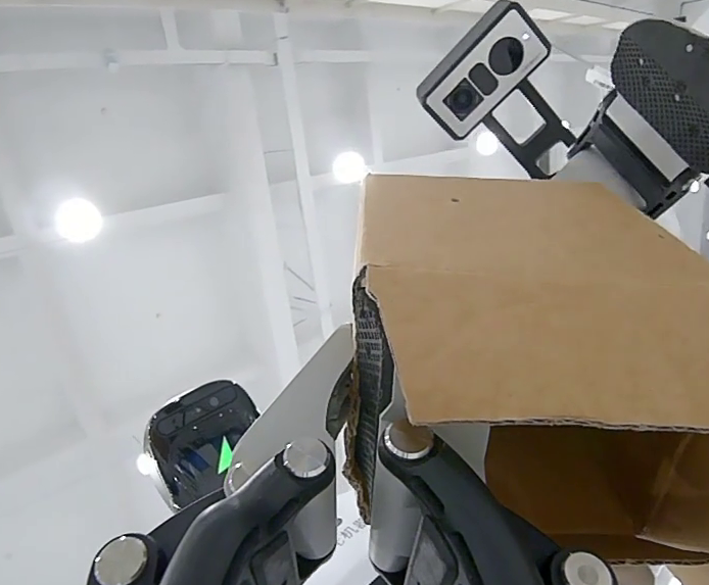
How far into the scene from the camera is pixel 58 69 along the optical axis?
3.117m

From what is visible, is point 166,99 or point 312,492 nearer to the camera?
point 312,492

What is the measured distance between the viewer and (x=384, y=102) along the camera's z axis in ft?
13.720

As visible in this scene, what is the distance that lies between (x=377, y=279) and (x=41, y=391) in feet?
12.611

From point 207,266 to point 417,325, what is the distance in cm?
376.1

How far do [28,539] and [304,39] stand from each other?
407.8cm

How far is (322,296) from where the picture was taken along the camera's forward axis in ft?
13.179

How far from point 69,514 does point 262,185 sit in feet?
8.818

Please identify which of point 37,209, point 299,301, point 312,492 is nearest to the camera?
point 312,492

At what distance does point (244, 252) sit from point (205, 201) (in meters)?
0.459

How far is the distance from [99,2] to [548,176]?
371.3 centimetres

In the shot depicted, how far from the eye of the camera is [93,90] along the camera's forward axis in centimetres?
322.3

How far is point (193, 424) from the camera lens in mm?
629

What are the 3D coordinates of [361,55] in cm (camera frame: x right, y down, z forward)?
(2.0, -188.3, 403.5)

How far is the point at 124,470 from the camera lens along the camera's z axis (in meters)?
3.529

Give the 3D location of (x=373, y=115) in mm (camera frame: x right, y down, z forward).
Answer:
(118, -1433, 4142)

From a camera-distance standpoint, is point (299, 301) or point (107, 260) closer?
point (107, 260)

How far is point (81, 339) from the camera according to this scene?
3.338 m

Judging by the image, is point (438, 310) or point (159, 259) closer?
point (438, 310)

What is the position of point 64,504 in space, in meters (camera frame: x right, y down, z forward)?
(-2.033, 1.491, 3.362)

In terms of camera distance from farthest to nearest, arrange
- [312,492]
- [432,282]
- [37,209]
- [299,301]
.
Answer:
[299,301] → [37,209] → [432,282] → [312,492]

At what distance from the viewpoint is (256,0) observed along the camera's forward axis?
11.768 ft

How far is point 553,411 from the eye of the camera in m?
0.078
